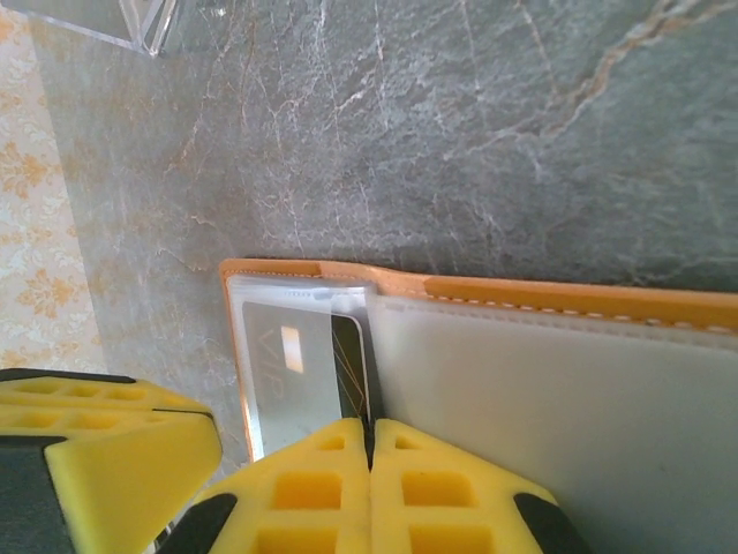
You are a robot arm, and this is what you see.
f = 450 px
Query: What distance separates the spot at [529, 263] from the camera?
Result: 6.9 centimeters
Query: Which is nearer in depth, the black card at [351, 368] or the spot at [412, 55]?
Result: the spot at [412, 55]
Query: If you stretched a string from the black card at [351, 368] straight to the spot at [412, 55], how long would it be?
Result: 6.3 centimeters
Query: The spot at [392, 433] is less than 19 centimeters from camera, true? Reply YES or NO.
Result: YES
